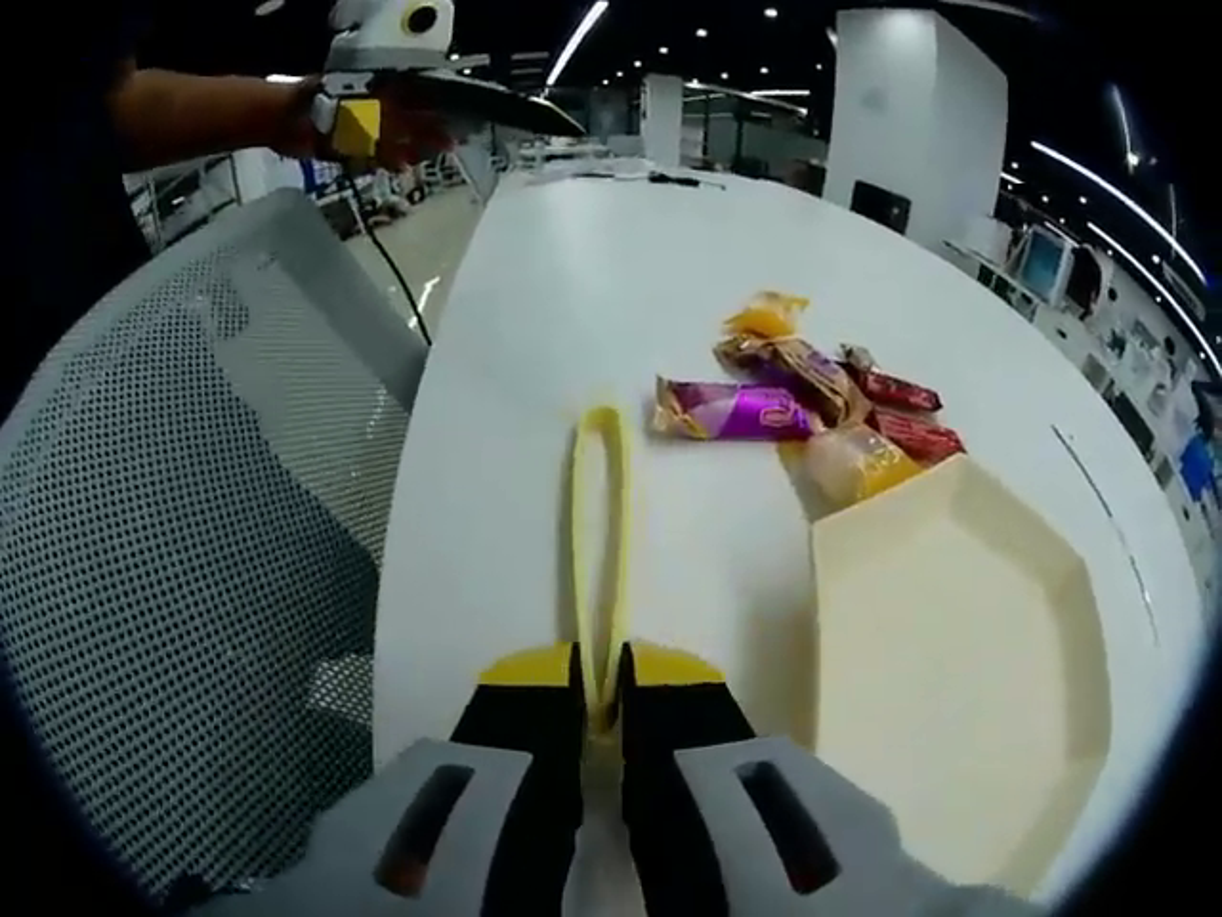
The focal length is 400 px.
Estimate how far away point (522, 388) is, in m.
0.22
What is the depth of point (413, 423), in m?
0.20
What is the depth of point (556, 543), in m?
0.15
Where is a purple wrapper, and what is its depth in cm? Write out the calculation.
Location: (694, 409)
Opposite edges: (732, 439), (736, 385)
Size in pixels = √((736 − 732)² + (439 − 385)²) = 54 px
Physical size ≈ 2.6 cm
Depth = focal length × physical size ÷ size in pixels = 400 × 2.6 ÷ 54 = 19.3 cm
